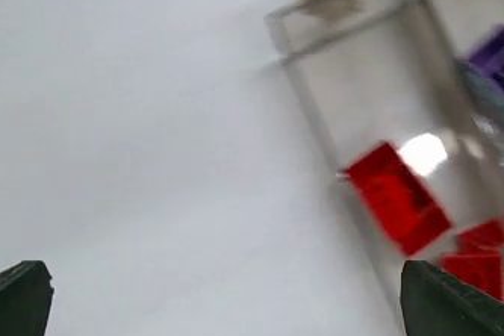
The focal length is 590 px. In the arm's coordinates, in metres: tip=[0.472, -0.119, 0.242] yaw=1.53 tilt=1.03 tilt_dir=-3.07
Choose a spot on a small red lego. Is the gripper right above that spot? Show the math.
Small red lego: at (486, 236)
Going straight down, the gripper lands at: (303, 278)
Error right in the picture ≈ 0.108 m
Error up in the picture ≈ 0.022 m
Picture right, in the arm's axes = (cos(yaw), sin(yaw)) = (cos(1.53), sin(1.53)) = (0.041, 0.999)
Picture up, in the arm's axes = (-sin(yaw), cos(yaw)) = (-0.999, 0.041)
Move = error right * picture right + error up * picture up = 0.108 * (0.041, 0.999) + 0.022 * (-0.999, 0.041) = (-0.018, 0.109) m
Target = tip + move = (0.472, -0.119) + (-0.018, 0.109) = (0.454, -0.010) m
Length of the move = sqrt((-0.018)^2 + 0.109^2) = 0.110 m
Lined up (within 0.02 m)? 0.110 >= 0.02, so no
